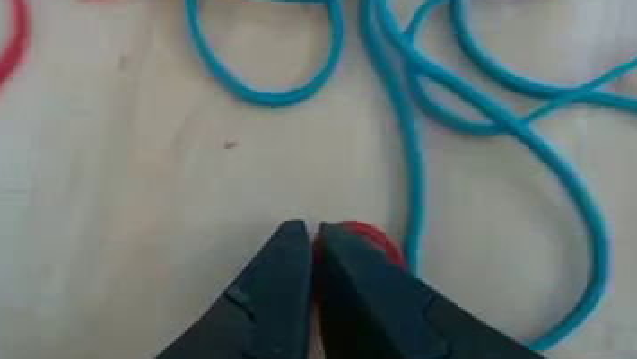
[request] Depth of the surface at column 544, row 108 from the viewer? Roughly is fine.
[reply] 12 cm
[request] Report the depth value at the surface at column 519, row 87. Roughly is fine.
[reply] 12 cm
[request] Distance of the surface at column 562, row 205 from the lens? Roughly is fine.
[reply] 12 cm
